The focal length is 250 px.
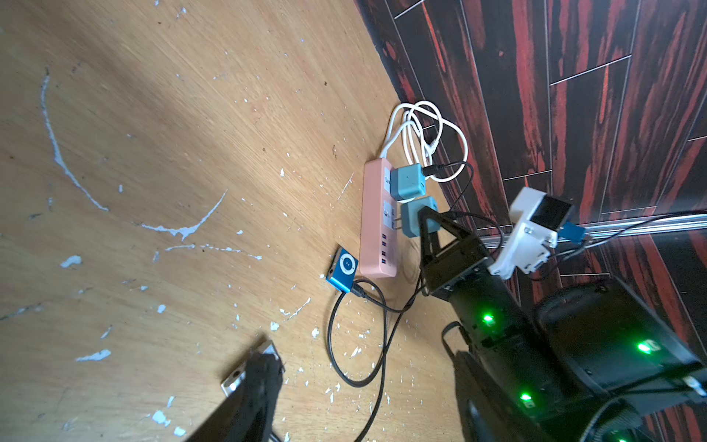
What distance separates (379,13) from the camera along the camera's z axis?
0.42 meters

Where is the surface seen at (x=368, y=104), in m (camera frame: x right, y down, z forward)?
(0.011, -0.184, 0.407)

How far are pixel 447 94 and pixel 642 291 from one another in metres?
0.70

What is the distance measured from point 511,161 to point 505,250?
19.36 inches

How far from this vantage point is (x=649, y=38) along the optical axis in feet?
1.28

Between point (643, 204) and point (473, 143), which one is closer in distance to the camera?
point (473, 143)

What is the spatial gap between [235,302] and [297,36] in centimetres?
27.6

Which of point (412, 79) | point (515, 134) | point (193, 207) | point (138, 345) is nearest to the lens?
point (138, 345)

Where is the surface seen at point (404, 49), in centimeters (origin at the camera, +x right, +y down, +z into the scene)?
(7.8, -30.1, 45.7)

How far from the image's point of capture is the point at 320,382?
24.5cm

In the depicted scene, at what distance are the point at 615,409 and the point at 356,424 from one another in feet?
0.76

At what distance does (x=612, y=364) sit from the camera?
0.16 metres

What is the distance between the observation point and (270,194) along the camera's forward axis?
0.743 feet

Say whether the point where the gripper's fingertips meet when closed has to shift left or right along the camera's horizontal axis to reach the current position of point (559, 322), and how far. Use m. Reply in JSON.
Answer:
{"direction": "right", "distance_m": 0.144}

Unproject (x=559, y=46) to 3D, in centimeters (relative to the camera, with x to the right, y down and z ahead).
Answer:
(33.3, -28.1, 41.8)

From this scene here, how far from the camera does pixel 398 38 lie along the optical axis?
0.45 m

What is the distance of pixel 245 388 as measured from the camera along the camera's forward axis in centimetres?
7.5

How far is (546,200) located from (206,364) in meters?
0.29

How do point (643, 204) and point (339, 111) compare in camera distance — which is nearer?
point (339, 111)

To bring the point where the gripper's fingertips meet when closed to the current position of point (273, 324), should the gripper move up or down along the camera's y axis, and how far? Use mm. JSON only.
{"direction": "down", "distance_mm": 29}

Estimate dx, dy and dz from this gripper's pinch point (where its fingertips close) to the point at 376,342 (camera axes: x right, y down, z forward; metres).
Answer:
(0.019, 0.099, 0.239)

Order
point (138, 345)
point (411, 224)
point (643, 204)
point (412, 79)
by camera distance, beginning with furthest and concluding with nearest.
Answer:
point (643, 204), point (412, 79), point (411, 224), point (138, 345)

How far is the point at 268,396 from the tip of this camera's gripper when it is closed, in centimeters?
3.6

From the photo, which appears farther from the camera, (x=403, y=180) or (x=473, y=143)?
(x=473, y=143)

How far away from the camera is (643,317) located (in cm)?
15.8

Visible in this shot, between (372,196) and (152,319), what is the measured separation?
252mm

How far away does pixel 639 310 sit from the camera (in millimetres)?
160
